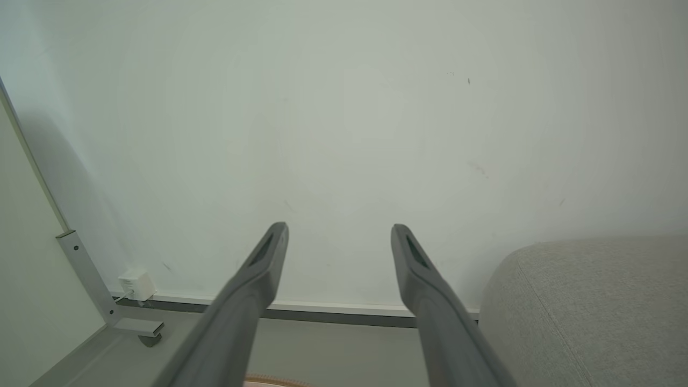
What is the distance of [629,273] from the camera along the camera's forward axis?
0.987 ft

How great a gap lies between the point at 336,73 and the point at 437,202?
1.093 feet

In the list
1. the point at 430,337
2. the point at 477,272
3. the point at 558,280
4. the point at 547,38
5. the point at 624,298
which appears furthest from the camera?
the point at 477,272

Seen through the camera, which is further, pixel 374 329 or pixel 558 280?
pixel 374 329

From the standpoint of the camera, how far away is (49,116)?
708 millimetres

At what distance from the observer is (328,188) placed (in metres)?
0.61

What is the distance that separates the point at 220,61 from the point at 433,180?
0.51 meters

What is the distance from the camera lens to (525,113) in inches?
18.21

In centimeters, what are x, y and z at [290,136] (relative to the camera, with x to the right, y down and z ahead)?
(-11.4, -16.7, 57.8)

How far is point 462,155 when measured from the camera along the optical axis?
516mm

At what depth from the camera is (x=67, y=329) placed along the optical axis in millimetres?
669

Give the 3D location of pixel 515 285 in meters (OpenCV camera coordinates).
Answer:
(0.255, 0.108, 0.379)

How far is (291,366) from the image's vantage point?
0.66 m

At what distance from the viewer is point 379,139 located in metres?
0.54

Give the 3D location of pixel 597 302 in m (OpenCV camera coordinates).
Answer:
(0.291, 0.104, 0.284)

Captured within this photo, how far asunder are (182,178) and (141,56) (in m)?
0.29

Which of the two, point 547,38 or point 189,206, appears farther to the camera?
point 189,206

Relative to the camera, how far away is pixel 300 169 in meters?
0.60

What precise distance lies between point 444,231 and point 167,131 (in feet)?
2.32

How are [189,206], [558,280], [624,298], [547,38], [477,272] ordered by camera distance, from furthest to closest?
[189,206]
[477,272]
[547,38]
[558,280]
[624,298]

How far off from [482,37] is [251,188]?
565mm

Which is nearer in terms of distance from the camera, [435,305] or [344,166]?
[435,305]

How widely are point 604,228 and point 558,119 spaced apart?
25.3 centimetres
